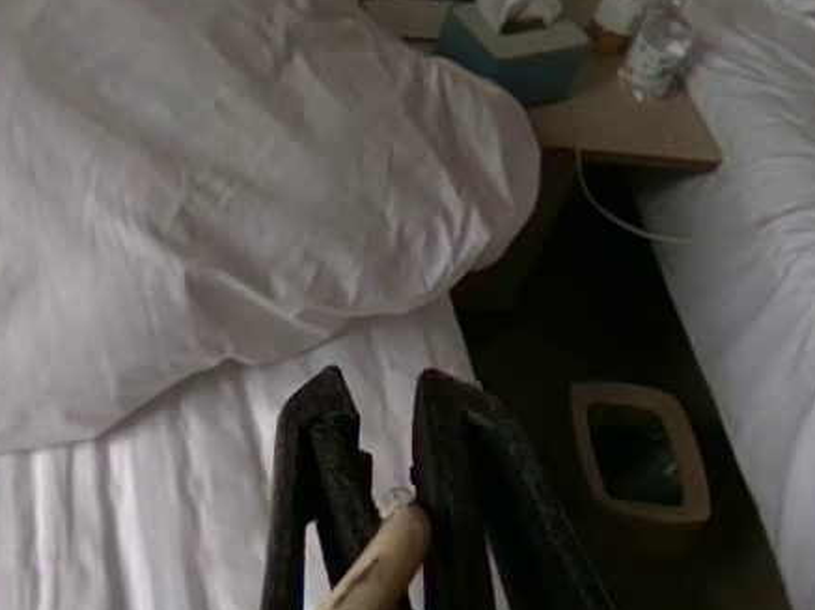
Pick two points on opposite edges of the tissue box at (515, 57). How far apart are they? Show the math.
True size ≈ 18.8 cm
Endpoints: (436, 44), (581, 69)
Apparent size = √((581 − 436)² + (69 − 44)²) = 147 px
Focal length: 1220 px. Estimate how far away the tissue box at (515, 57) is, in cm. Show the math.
Distance = focal length × true size / apparent size = 1220 × 18.8 / 147 = 156.0 cm
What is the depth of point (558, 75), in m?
1.518
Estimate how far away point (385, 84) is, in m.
1.037
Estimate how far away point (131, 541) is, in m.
0.927
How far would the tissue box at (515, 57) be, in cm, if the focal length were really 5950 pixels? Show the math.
Distance = focal length × true size / apparent size = 5950 × 18.8 / 147 = 761.0 cm
